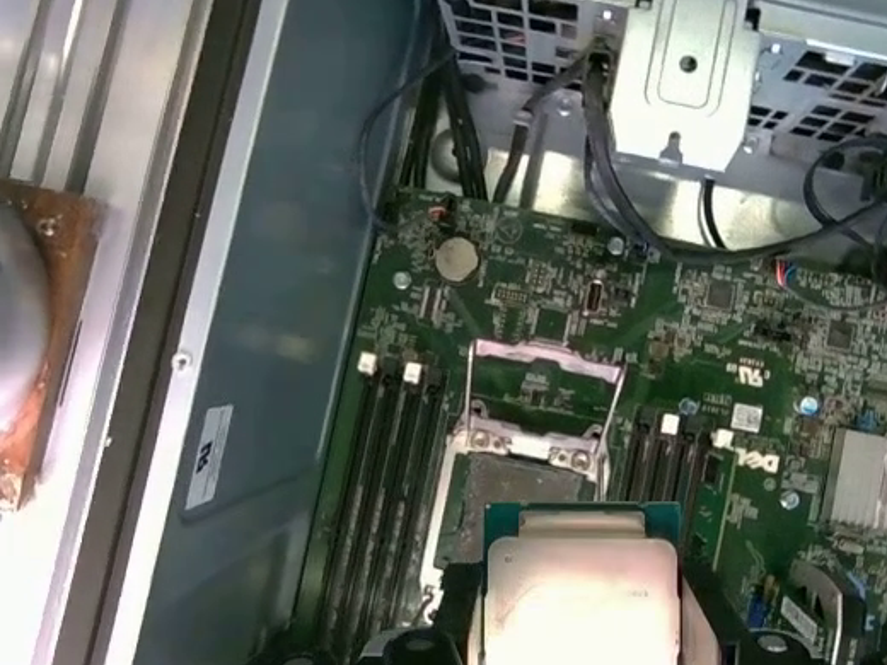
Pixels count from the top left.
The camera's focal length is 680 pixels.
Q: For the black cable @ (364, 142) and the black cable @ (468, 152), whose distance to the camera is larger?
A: the black cable @ (468, 152)
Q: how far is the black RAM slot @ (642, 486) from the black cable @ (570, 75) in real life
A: 18.7 cm
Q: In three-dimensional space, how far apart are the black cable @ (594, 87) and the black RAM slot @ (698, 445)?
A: 15.9 cm
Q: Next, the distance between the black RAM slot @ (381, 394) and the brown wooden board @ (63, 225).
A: 18.3 cm
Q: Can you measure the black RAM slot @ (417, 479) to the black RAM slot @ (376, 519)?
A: 2.6 cm
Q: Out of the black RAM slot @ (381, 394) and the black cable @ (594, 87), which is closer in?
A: the black cable
